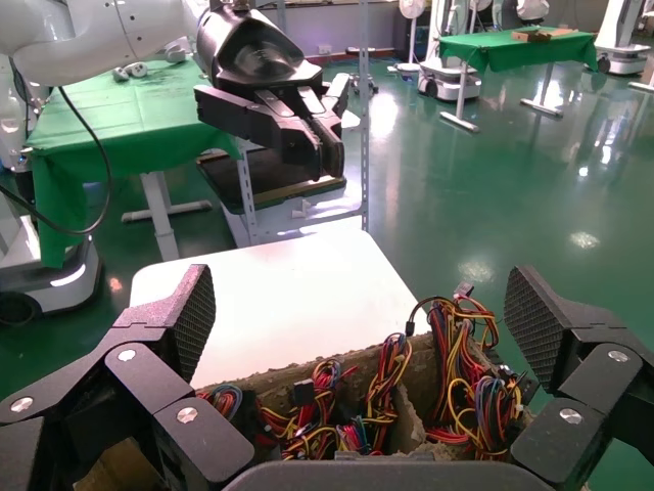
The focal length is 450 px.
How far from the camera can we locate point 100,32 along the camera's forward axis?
1.624 ft

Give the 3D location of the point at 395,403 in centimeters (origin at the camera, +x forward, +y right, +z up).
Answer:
(42.7, 6.6, -15.2)

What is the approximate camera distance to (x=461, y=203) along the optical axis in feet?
9.050

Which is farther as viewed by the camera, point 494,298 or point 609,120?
point 609,120

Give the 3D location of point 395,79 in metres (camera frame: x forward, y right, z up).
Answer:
(5.334, 0.823, 1.982)

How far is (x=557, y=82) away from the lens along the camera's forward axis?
495.1 cm

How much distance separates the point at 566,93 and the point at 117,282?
15.106ft

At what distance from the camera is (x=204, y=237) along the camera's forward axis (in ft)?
8.194

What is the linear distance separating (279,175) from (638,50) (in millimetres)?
5134

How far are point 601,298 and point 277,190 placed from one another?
1.518 m

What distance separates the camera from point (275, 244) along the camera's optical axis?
1.142m

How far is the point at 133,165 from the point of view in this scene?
4.517 feet

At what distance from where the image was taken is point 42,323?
1948 millimetres

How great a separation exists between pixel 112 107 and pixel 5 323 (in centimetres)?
104.0

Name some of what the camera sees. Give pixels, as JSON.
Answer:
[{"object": "wires", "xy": [466, 377]}]

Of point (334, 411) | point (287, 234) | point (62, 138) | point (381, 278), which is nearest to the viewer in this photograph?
point (334, 411)

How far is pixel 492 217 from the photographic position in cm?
260.4

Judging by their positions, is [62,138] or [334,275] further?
[62,138]
